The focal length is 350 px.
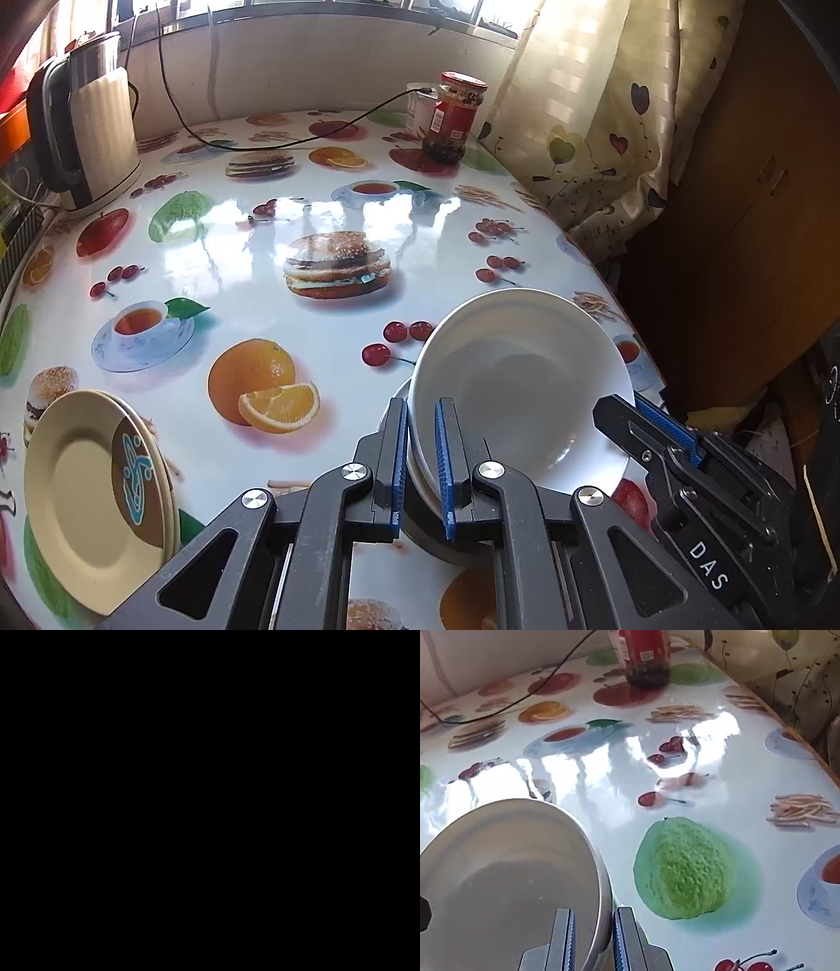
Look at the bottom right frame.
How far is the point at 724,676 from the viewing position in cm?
47.2

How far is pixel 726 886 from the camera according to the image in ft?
0.742

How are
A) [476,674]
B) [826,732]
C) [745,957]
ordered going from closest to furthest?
[745,957] < [826,732] < [476,674]

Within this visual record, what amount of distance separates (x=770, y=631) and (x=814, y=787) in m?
0.319

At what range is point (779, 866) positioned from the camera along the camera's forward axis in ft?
0.753

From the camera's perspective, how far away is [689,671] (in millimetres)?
500

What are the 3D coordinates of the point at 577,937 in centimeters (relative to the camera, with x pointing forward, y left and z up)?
(12.5, 1.9, -5.3)

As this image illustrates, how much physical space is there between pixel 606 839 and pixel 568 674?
40.9cm

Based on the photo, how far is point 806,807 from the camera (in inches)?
10.38

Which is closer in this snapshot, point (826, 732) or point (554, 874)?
point (554, 874)

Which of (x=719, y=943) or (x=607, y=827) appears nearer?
(x=719, y=943)

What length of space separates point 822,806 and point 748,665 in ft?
1.184

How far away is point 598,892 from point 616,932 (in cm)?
2.6

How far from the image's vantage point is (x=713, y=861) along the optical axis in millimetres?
244

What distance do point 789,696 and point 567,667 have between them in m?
0.396

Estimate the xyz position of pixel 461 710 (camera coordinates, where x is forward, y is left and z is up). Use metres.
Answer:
(0.565, 0.300, 0.170)

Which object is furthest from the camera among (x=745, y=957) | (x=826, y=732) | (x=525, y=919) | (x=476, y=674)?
(x=476, y=674)

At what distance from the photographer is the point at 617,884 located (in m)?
0.243

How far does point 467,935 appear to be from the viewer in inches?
5.72

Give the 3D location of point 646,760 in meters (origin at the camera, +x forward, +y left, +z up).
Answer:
(0.346, -0.017, 0.040)

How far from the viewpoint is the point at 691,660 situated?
1.767 ft

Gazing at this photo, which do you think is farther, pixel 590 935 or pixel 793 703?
pixel 793 703

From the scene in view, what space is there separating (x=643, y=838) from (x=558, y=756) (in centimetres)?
16.3
